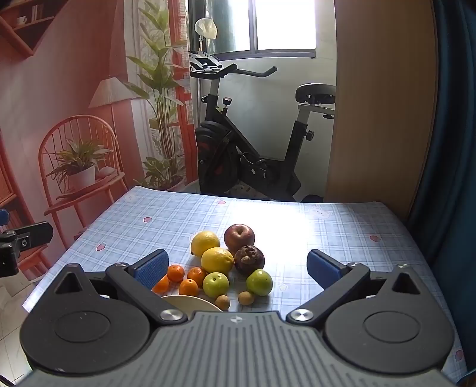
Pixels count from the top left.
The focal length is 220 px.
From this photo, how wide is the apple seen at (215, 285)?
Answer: 0.048 m
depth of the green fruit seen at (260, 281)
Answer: 0.365 m
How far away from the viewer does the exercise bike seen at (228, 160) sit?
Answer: 1.366 m
